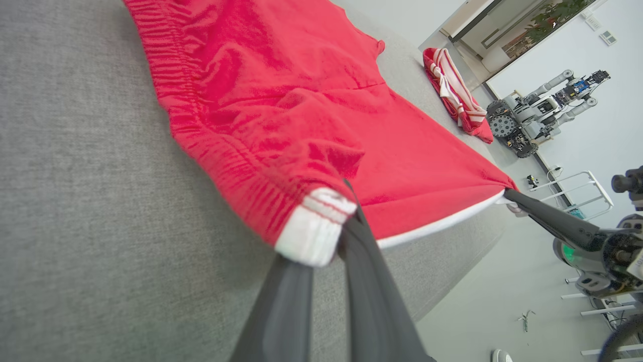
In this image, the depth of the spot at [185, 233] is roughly 11.2 centimetres.
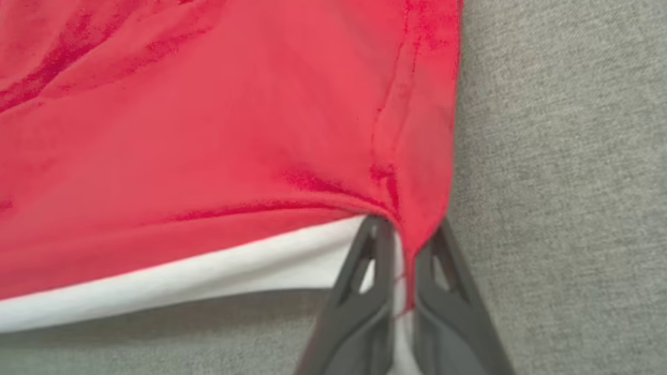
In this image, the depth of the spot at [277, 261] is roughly 15.7 centimetres.
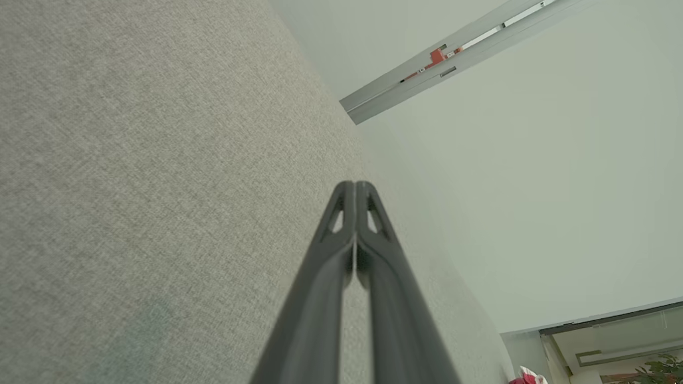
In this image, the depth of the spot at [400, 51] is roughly 64.6 centimetres.
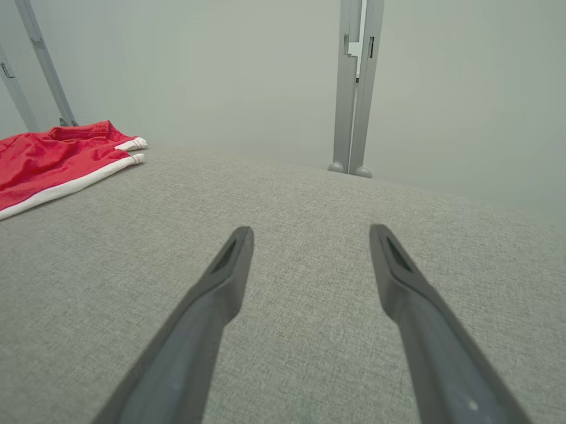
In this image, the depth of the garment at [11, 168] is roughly 36.5 centimetres.
